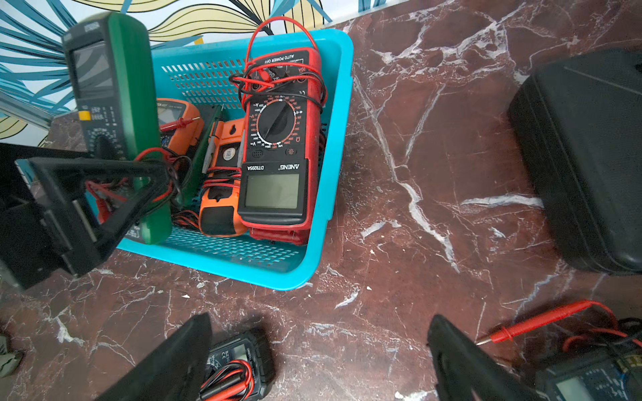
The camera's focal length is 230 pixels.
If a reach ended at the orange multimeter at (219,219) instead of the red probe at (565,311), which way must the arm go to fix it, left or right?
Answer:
Right
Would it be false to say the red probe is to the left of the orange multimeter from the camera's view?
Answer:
Yes
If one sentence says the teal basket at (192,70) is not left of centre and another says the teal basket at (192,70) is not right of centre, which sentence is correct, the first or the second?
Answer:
The second
